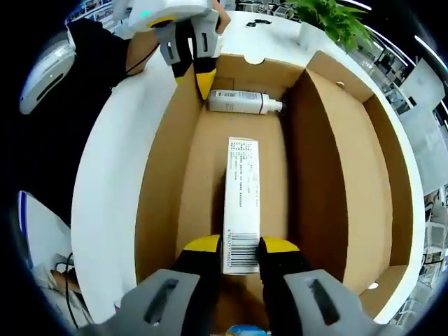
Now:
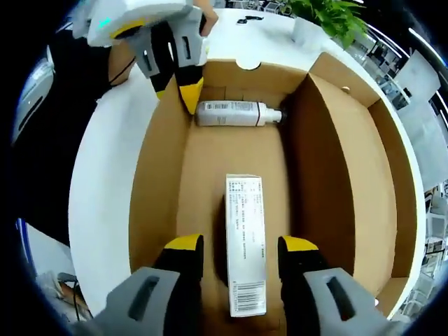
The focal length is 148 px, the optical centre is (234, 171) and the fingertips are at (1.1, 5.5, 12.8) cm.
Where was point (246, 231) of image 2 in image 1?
[243, 182]
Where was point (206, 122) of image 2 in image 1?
[216, 108]
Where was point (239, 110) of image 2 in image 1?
[245, 98]
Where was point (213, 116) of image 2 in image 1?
[223, 102]
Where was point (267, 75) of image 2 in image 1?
[270, 70]
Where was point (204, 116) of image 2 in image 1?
[215, 102]
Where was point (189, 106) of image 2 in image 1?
[202, 91]
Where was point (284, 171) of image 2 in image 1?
[283, 157]
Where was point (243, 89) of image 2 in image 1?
[249, 81]
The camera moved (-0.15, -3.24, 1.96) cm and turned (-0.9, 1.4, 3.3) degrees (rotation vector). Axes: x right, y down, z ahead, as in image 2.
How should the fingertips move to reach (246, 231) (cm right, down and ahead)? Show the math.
In image 1: (243, 182)
Lens distortion: small
Without the rotation = (243, 182) rotated by (0.9, -1.4, -3.3) degrees = (240, 179)
Disparity in y = 179 - 231 = -52 px
Pixels from centre = 179 - 171 = 8 px
Depth = (focal length * move down - pixels from centre * move ahead) / disparity = (148 * (-3.24) - 8 * 1.96) / (-52) = (-479.52 - 15.68) / (-52) = -495.2 / (-52) = 9.5 cm
Right of the camera: about 0.8 cm
Down from the camera: about 4.1 cm
Offset = (right, down, depth) - fingertips = (0.8, 4.1, 9.5) - (1.1, 5.5, 12.8) = (-0.3, -1.4, -3.3) cm
Would the fingertips close on that exact spot? maybe
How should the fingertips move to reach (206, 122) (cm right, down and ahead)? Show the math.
In image 1: (216, 108)
Lens distortion: too large to triangulate
Depth by eye: about 19.0 cm
Right of the camera: about -3.8 cm
Down from the camera: about -6.5 cm
Offset = (right, down, depth) - fingertips = (-3.8, -6.5, 19.0) - (1.1, 5.5, 12.8) = (-4.9, -12.0, 6.2) cm
Would the fingertips close on that exact spot? no
